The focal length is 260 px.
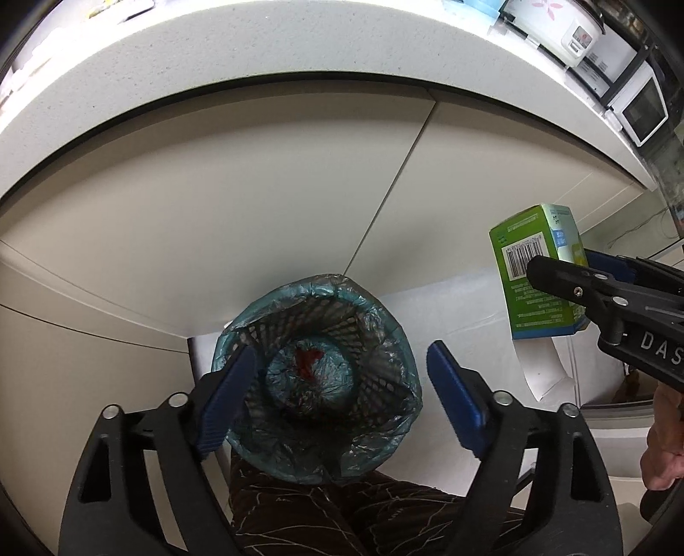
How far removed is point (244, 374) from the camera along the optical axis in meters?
0.10

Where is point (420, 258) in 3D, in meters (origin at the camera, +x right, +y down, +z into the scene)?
(0.151, -0.043, 0.478)

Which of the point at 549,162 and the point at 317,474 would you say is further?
the point at 317,474

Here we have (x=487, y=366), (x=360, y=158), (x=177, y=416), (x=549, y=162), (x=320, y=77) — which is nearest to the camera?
(x=177, y=416)

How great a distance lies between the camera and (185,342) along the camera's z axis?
64.1cm

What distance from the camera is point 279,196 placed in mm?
200

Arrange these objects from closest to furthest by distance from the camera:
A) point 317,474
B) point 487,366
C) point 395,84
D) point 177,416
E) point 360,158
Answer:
point 177,416
point 395,84
point 360,158
point 317,474
point 487,366

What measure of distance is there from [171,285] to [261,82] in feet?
0.99

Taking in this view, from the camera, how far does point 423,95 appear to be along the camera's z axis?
12.8 centimetres

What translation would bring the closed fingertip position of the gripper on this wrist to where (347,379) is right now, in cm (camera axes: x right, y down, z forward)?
(1.6, 17.0, 39.0)

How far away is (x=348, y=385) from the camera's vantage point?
51.6 centimetres

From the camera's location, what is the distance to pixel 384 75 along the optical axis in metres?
0.10

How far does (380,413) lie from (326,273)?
237 mm

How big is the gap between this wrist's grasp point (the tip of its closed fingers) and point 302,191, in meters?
0.13

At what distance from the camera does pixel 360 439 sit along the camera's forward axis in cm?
30.9

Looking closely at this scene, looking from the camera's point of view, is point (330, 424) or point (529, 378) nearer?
point (529, 378)

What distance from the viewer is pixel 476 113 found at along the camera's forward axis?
14.5 centimetres

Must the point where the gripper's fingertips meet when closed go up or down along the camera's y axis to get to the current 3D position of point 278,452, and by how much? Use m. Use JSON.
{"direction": "down", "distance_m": 0.192}

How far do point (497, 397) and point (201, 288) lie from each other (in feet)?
1.23

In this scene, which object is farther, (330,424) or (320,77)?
(330,424)

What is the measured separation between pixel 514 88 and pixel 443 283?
2.942 feet

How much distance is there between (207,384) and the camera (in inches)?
3.16

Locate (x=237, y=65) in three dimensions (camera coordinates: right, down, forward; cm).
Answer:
(-4.1, -8.6, 7.2)

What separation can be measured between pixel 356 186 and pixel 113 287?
317 mm

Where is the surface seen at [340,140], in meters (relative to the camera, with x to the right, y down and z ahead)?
(0.000, -0.094, 0.157)

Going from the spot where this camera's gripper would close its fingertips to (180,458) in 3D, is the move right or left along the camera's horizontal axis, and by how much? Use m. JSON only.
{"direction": "left", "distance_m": 0.041}

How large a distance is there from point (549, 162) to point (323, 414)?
1.883 feet
